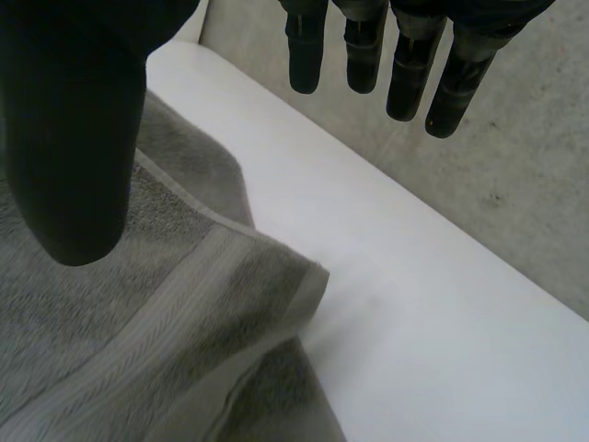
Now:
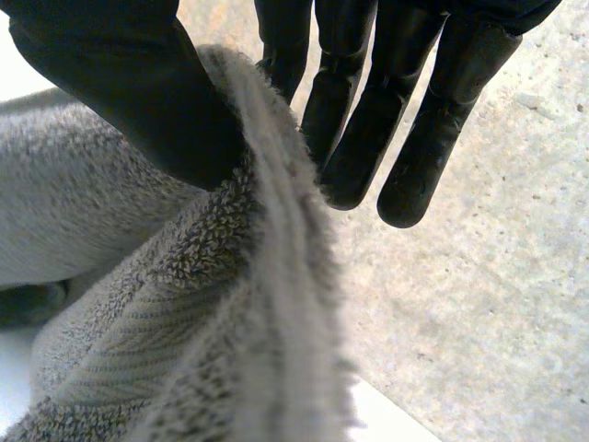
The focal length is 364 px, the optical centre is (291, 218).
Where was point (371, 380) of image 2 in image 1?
[558, 294]
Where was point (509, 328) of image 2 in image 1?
out of view
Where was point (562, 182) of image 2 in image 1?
out of view
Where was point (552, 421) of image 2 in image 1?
out of view
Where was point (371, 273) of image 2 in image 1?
[571, 161]
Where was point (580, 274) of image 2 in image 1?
out of view
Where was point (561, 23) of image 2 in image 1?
out of view
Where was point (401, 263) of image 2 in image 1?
out of view
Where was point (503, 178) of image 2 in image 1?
out of view
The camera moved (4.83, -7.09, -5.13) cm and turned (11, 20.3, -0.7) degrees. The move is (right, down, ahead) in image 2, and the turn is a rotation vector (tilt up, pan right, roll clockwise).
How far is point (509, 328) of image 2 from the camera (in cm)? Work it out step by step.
Match in image 1: out of view, so can't triangulate
Estimated depth ≈ 61.4 cm
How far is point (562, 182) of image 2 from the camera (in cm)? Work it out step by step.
Match in image 1: out of view, so can't triangulate
Estimated depth ≈ 58.3 cm
